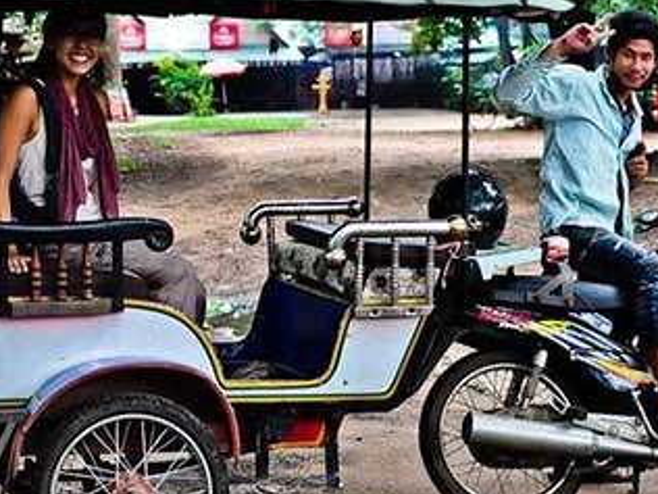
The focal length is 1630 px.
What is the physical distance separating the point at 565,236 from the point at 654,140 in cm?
2296

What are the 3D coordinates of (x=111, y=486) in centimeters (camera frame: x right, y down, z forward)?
(-72, 79, 542)

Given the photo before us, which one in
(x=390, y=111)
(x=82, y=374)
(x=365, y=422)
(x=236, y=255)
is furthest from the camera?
(x=390, y=111)

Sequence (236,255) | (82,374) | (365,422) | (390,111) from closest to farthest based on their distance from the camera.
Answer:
(82,374)
(365,422)
(236,255)
(390,111)

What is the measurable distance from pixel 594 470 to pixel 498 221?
0.98 metres

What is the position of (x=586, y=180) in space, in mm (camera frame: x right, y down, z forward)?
(967, -250, 6083)

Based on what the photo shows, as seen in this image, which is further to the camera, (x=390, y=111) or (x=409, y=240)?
(x=390, y=111)

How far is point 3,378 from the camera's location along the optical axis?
17.5ft

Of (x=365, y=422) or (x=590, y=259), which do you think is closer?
(x=590, y=259)

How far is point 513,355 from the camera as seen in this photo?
5.96 m

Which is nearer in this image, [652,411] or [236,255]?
[652,411]

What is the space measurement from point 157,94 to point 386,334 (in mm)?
40646

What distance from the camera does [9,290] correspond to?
17.9ft

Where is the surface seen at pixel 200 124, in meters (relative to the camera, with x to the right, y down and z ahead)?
(-2.84, -2.73, 36.09)

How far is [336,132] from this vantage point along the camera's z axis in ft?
102

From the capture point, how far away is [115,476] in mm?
5432

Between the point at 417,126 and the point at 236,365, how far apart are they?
96.3 ft

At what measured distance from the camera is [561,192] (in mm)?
6149

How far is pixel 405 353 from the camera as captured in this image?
5.81 meters

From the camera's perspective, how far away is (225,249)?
585 inches

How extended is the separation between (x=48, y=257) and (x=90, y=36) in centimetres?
89

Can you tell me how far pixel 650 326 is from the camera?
19.5ft

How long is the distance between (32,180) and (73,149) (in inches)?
7.3
